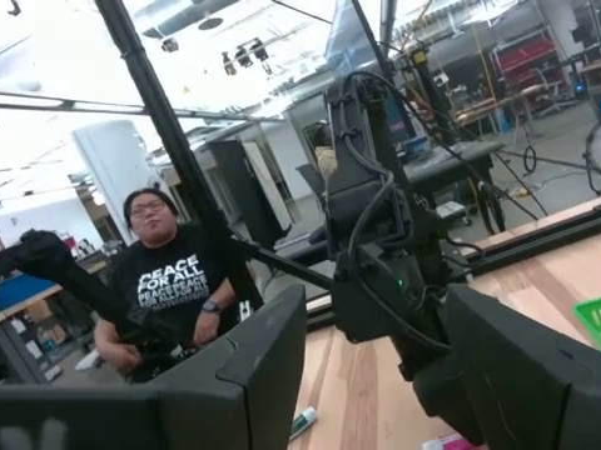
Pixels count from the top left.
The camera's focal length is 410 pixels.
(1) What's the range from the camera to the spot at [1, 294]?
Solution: Depth: 3.1m.
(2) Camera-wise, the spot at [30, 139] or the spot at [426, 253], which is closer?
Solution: Closer: the spot at [426, 253]
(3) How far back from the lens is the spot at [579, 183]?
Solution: Roughly 3.2m from the viewpoint.
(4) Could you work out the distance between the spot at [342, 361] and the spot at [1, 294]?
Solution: Best guess: 3.3m.
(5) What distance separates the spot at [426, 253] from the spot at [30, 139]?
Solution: That's roughly 4.4m.
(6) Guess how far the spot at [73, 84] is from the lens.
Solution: Depth: 3.7m.
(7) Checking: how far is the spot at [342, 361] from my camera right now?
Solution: Approximately 0.6m.
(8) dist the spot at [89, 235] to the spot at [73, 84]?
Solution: It's about 1.4m.
